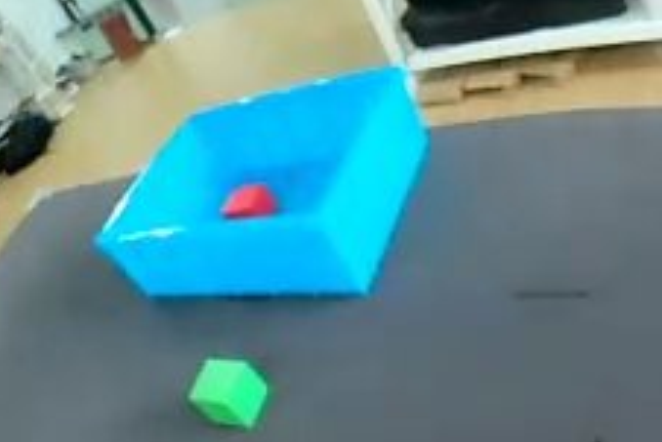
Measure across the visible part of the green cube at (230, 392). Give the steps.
Actual span: about 4.7 cm
Edges: (192, 385), (267, 400)
Span in the image = sqrt((267 - 192)^2 + (400 - 385)^2) = 76 px
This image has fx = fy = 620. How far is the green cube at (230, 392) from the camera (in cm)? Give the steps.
Distance from the camera = focal length * actual span / span in the image = 620 * 4.7 / 76 = 38.3 cm
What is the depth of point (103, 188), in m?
0.712
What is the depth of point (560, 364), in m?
0.315
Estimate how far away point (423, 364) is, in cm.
35.0
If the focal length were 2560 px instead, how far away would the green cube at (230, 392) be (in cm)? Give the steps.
Distance from the camera = focal length * actual span / span in the image = 2560 * 4.7 / 76 = 158.3 cm
